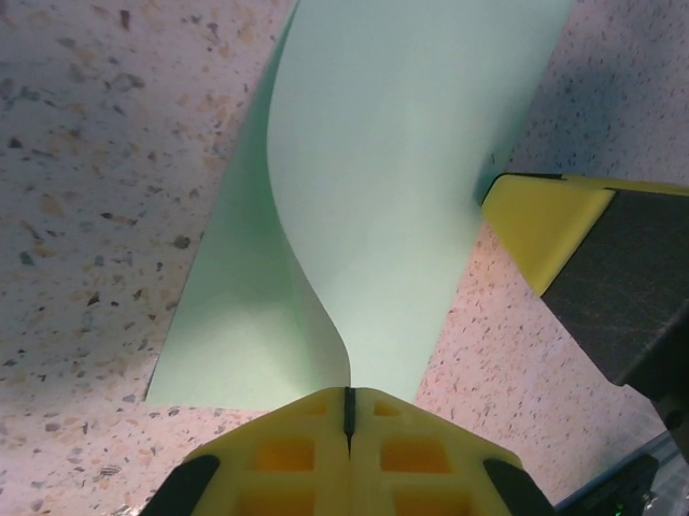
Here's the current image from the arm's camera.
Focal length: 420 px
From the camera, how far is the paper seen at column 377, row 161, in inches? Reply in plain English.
About 5.0 inches from the camera.
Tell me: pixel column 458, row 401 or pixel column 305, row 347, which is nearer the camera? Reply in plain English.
That's pixel column 305, row 347.
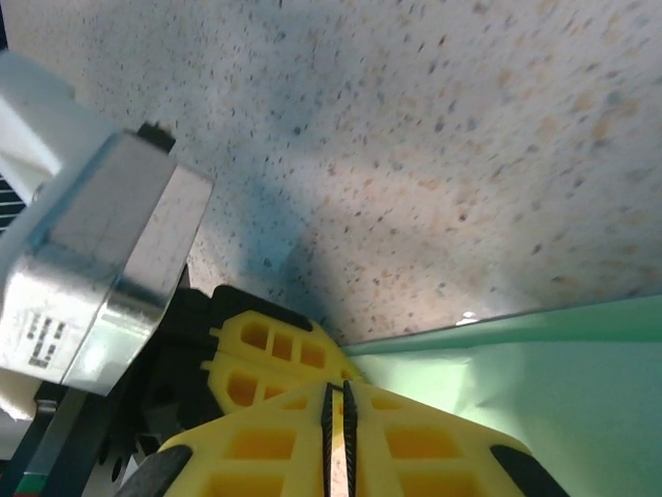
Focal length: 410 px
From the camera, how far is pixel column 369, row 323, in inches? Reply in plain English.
About 5.9 inches from the camera.
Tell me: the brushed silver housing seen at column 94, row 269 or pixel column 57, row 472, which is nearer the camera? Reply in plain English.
That's the brushed silver housing seen at column 94, row 269.
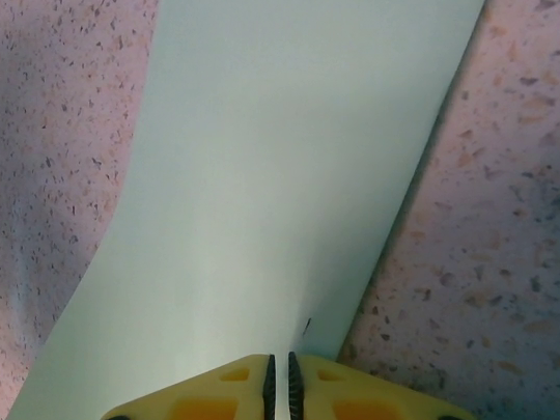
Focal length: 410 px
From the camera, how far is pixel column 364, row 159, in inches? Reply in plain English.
About 3.4 inches from the camera.
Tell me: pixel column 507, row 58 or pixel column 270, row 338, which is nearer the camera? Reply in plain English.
That's pixel column 507, row 58.
